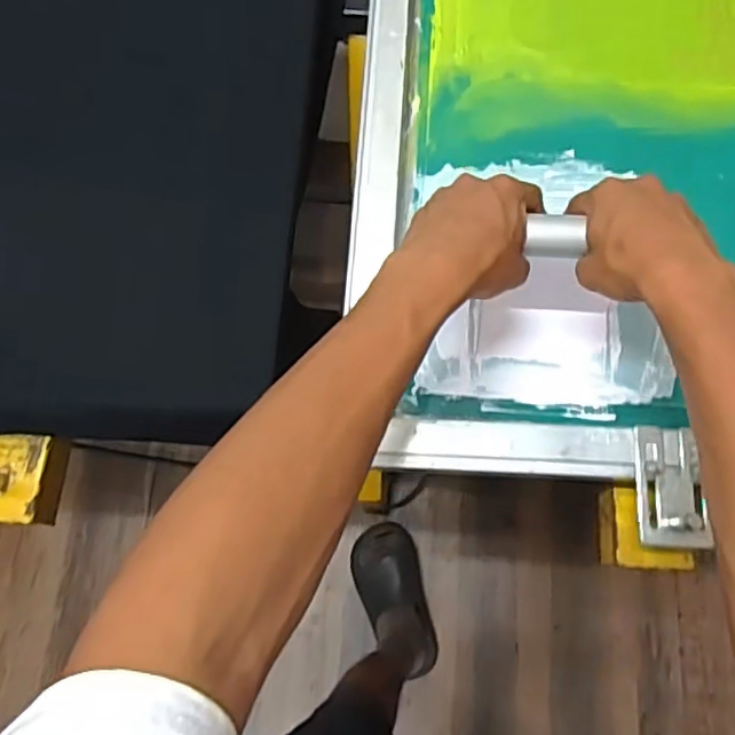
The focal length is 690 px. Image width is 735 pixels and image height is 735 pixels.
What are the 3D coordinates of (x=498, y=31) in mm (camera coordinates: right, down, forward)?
(123, -313, 612)

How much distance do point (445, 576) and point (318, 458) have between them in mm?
1107

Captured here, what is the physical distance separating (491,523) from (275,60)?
970 millimetres

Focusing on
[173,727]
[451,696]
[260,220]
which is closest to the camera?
[173,727]

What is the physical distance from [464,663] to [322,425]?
44.26 inches

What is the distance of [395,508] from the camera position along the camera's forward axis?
133.7cm

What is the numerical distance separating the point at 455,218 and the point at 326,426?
0.165m

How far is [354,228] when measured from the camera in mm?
544

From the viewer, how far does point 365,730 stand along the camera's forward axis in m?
0.784

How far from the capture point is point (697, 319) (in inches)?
13.20

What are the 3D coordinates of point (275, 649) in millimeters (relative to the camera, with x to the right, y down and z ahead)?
(-34, 108, 279)

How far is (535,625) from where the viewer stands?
128.6 cm

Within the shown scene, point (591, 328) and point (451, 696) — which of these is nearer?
point (591, 328)

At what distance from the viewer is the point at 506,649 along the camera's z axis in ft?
4.213

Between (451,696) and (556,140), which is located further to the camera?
(451,696)

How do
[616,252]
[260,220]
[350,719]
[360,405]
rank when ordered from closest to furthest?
[360,405], [616,252], [260,220], [350,719]

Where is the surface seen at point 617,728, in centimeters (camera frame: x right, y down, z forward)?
(44.1, 62.3, 123.5)

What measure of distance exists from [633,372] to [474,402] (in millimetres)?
125

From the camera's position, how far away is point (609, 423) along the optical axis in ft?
1.699

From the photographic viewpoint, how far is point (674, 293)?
0.348 m

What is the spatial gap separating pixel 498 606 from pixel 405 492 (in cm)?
26.5

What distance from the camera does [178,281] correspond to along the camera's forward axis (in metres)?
0.643

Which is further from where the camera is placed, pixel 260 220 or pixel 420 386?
pixel 260 220
